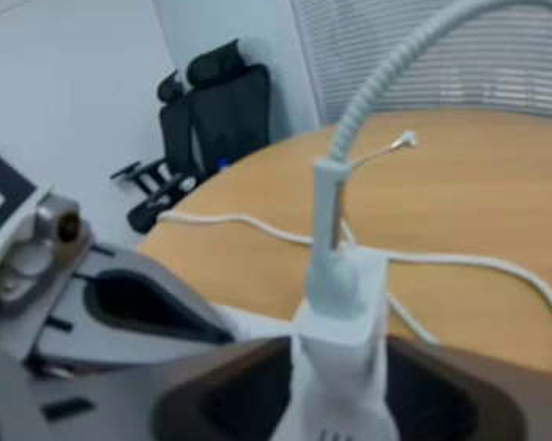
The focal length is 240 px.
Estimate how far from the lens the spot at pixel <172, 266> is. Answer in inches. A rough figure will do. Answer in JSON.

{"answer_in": 12}

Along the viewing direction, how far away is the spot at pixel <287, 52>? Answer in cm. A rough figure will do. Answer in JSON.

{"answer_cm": 87}

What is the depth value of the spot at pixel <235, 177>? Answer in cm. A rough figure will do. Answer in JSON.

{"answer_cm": 54}

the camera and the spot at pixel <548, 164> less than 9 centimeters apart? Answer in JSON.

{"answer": false}

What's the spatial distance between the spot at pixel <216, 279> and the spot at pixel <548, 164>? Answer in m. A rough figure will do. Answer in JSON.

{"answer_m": 0.50}

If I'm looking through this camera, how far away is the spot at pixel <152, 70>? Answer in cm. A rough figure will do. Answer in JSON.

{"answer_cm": 156}

